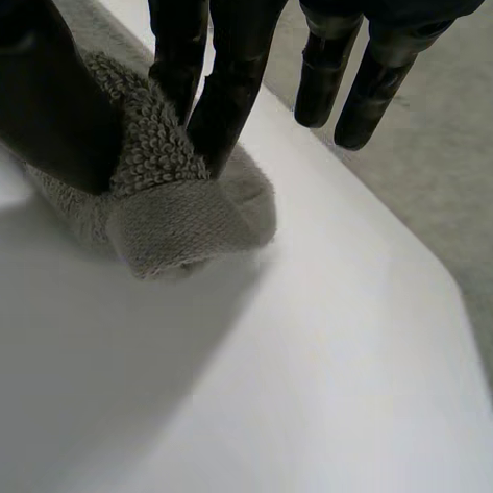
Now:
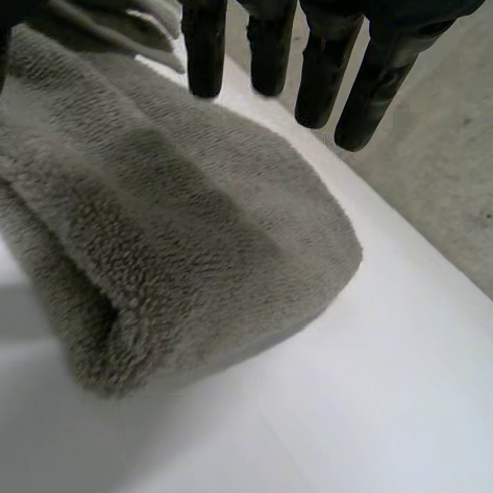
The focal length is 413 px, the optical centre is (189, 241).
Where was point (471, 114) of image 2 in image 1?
out of view
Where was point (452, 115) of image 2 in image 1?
out of view
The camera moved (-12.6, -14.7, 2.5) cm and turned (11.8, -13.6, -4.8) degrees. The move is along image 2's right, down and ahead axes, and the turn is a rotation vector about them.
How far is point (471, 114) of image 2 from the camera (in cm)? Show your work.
Match in image 1: out of view, so can't triangulate
Depth: about 56.4 cm
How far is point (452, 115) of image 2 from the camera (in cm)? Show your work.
Match in image 1: out of view, so can't triangulate
Depth: about 57.7 cm
